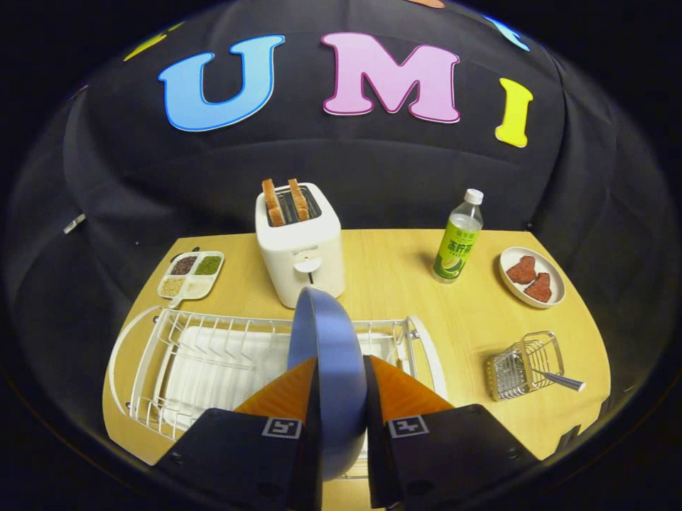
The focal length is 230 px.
1. In the actual world, the white dish rack near (x=169, y=354) is how far from the plate near (x=328, y=354), in cm? A rough figure will do. Digits only.
38
2. Estimate the true distance between the spot at (x=150, y=241) and the spot at (x=256, y=105). Use cm. A rough figure will do. Digits only.
59
3. How much greater is the camera distance to the white dish rack near (x=169, y=354) than to the plate near (x=328, y=354), in cm? A rough figure will do. Digits only.
18
4. Estimate depth: the spot at (x=251, y=206). Use cm. A rough figure will do. Digits only.
57
5. Range to the spot at (x=372, y=132), in cm? A rough figure will do. Digits only.
47
6. For the spot at (x=150, y=241) and the spot at (x=442, y=101), how much farther from the camera is the first, in cm? A rough figure will do. Digits only.
18
7. Say the depth of the spot at (x=455, y=262). Use cm. A rough figure will do. Digits only.
40
